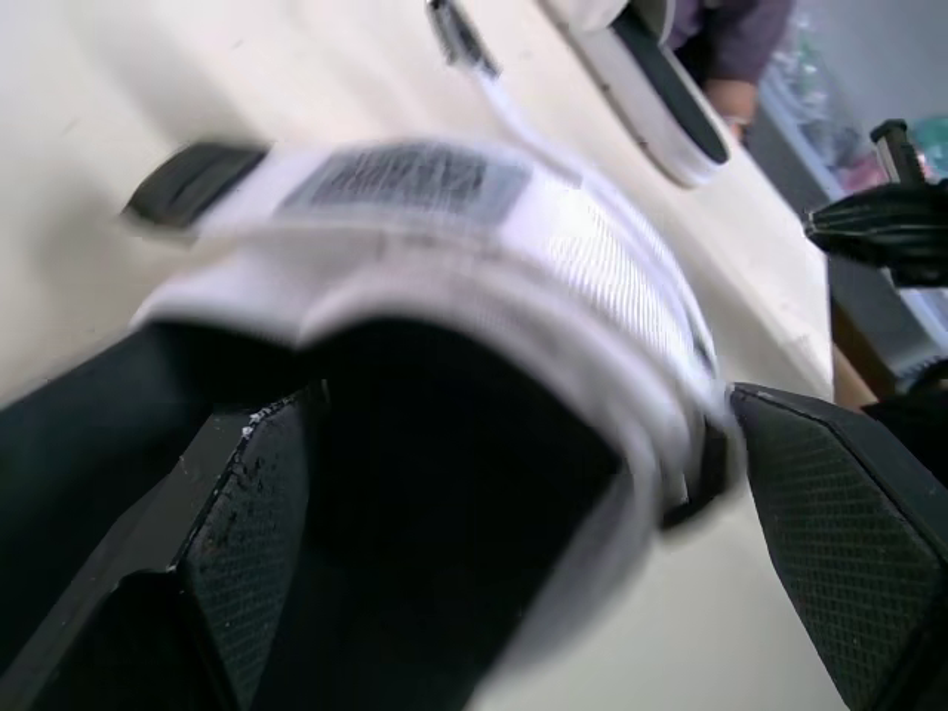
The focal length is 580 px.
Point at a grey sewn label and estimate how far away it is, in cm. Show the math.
Pixel: (439, 178)
Edges: (312, 174), (522, 188)
Span in the image = sqrt((522 - 312)^2 + (188 - 174)^2) = 210 px
Real span ≈ 3.7 cm
Distance from the camera = focal length * real span / span in the image = 580 * 3.7 / 210 = 10.2 cm
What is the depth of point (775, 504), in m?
0.085
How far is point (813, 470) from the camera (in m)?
0.075
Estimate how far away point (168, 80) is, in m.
0.148
